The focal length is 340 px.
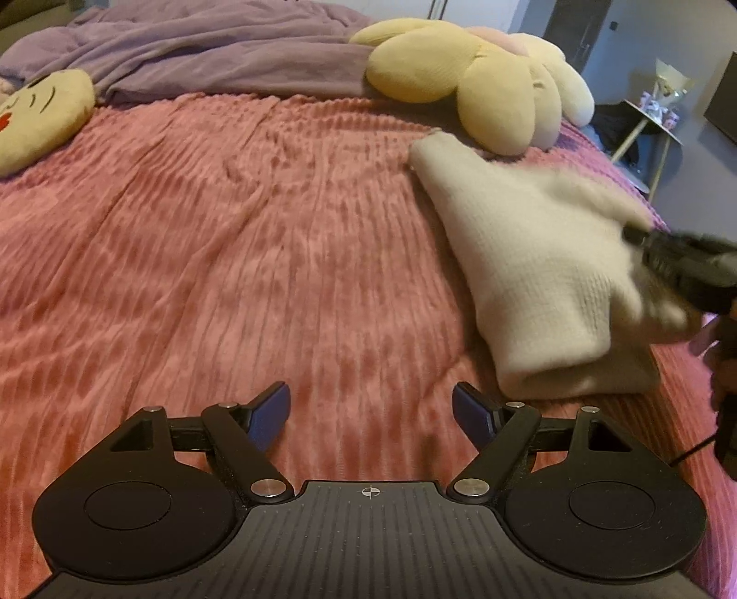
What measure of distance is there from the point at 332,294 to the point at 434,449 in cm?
12.0

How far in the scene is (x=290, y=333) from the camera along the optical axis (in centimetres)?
20.4

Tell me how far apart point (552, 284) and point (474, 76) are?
0.397 metres

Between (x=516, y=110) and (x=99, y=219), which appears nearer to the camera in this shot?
(x=99, y=219)

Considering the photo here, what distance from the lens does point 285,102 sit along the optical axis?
1.443ft

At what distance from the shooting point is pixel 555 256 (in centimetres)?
18.6

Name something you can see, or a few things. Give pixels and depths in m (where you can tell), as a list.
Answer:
- cream ribbed knit sweater (521, 258): 0.196 m
- small side table (631, 140): 1.397 m
- purple blanket (207, 55): 0.432 m
- yellow face cushion (37, 115)
- pink bedspread (231, 258): 0.238 m
- yellow flower-shaped plush cushion (479, 97): 0.409 m

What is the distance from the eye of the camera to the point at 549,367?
6.72 inches

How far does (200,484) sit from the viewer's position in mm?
57

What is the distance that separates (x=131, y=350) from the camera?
17.2cm

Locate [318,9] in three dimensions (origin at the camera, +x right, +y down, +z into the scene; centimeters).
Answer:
(-13.7, -79.3, 66.8)

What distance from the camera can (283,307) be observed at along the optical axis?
0.216 meters

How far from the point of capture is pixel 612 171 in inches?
23.29

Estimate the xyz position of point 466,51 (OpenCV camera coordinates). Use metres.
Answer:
(0.150, -0.388, 0.409)

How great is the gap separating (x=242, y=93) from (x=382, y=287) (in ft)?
1.438

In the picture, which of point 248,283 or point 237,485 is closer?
point 237,485

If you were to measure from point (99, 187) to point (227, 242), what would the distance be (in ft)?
0.585

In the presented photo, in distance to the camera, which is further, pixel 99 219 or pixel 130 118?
pixel 130 118
